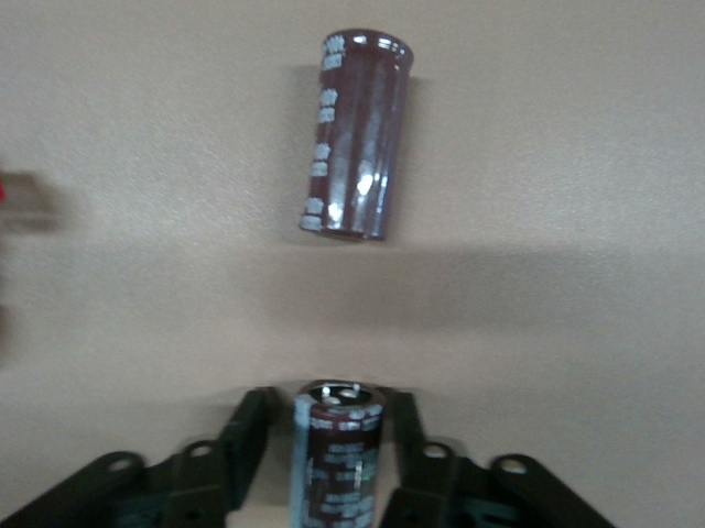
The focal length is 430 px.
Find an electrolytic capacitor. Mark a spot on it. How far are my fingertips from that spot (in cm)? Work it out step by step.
Where the fingertips would meet: at (329, 429), depth: about 16.4 cm
Electrolytic capacitor: at (336, 457), depth: about 13.3 cm
Forward = object depth - fingertip depth = 13.3 - 16.4 = -3.1 cm
Right of the fingertips: about 0.4 cm
Down from the fingertips: about -0.3 cm
Straight-line distance = sqrt(forward^2 + right^2 + down^2) = sqrt((-3.1)^2 + 0.4^2 + (-0.3)^2) = 3.1 cm
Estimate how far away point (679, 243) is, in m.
0.162
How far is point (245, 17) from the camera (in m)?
0.149
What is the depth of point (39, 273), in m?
0.152
